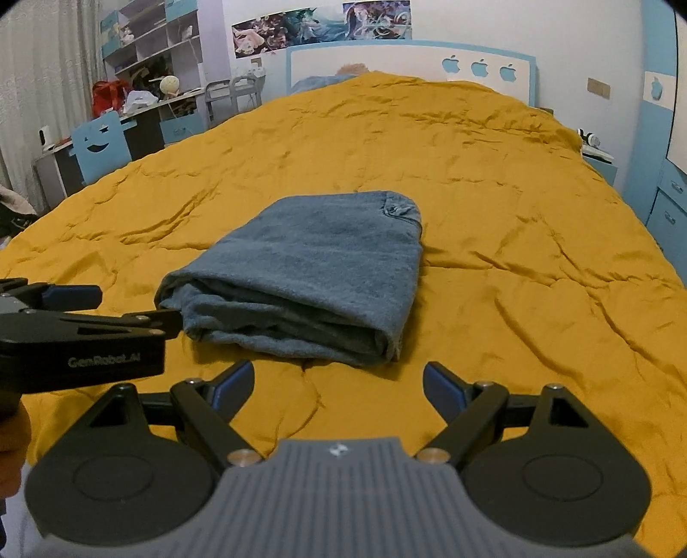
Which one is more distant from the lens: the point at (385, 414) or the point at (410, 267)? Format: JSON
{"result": "point at (410, 267)"}

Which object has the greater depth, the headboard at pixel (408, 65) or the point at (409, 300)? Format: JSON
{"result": "headboard at pixel (408, 65)"}

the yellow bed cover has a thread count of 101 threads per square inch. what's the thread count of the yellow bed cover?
it's 101 threads per square inch.

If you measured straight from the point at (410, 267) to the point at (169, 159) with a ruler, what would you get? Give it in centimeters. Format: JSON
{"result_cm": 93.1}

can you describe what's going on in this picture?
a folded piece of blue denim clothing is lying on a bed with a mustard yellow cover. black gripper jaws with blue pads show at the bottom, and another gripper with part of a hand comes in from the left. behind the bed there's a desk with a blue chair, some shelves and posters on the wall.

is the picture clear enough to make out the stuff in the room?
yeah, it's fairly sharp and evenly lit, though the far background is a bit soft.

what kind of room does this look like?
it looks like a bedroom, with a big bed, a desk and light blue furniture.

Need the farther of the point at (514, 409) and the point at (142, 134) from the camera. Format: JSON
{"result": "point at (142, 134)"}

